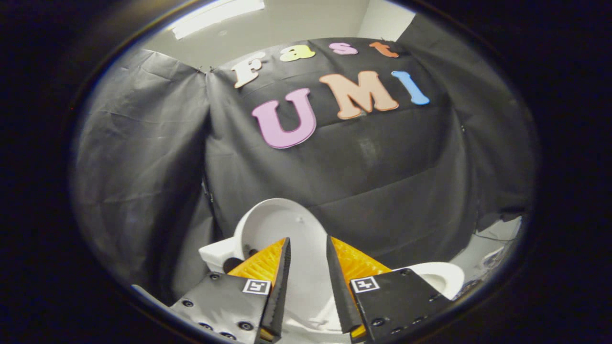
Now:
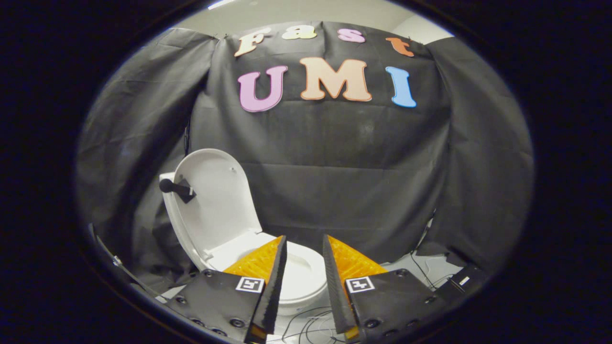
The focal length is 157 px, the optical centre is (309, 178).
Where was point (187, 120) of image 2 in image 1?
[201, 173]
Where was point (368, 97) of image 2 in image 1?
[395, 104]
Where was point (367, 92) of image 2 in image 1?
[392, 99]
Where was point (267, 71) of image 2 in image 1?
[287, 98]
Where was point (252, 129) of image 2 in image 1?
[292, 168]
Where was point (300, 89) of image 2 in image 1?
[335, 110]
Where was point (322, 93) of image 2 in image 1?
[357, 110]
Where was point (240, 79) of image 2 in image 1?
[255, 112]
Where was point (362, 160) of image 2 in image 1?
[415, 166]
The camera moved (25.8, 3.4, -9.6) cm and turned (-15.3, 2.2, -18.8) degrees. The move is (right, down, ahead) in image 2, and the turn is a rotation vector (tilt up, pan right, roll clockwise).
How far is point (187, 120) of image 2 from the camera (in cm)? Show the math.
Same point in image 1: (201, 173)
Lens distortion: too large to triangulate
Depth ≈ 69.2 cm
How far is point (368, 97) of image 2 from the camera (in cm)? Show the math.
Same point in image 1: (395, 104)
Lens distortion: too large to triangulate
Depth ≈ 63.2 cm
